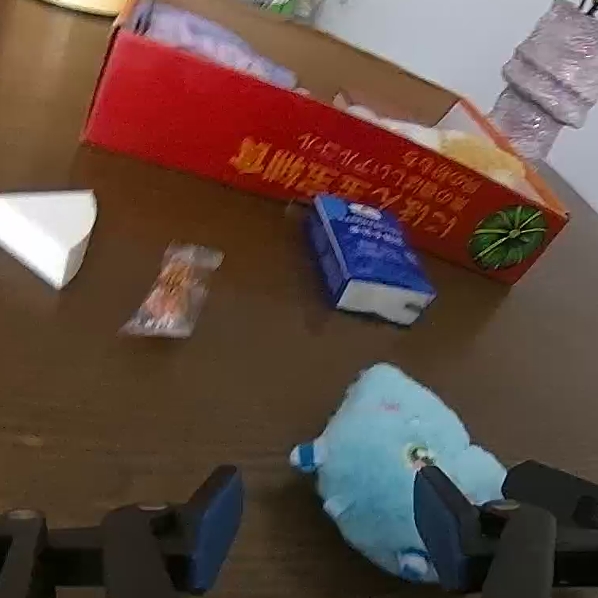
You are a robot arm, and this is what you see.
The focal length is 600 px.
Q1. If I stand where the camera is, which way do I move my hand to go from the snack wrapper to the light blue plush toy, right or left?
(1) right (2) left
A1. (1)

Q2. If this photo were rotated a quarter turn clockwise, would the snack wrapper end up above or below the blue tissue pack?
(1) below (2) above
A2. (2)

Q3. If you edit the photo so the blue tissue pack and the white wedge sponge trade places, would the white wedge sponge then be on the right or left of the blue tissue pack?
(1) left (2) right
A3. (2)

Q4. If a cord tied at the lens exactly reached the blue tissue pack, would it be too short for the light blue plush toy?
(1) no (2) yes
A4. (1)

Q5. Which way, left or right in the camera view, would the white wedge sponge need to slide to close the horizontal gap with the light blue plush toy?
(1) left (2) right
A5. (2)

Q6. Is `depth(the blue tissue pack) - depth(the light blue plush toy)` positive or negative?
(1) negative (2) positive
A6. (2)

